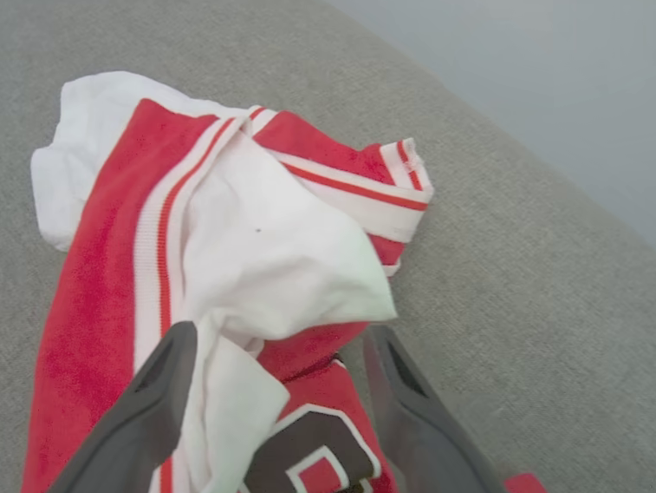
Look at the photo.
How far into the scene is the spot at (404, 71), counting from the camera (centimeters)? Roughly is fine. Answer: roughly 31 cm
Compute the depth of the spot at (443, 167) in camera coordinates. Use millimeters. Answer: roughly 270 mm
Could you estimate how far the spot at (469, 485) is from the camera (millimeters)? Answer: roughly 69 mm
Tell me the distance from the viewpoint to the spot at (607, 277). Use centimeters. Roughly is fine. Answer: roughly 25 cm
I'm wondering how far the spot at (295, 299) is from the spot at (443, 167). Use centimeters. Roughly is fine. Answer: roughly 16 cm
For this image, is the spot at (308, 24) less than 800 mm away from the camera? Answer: yes
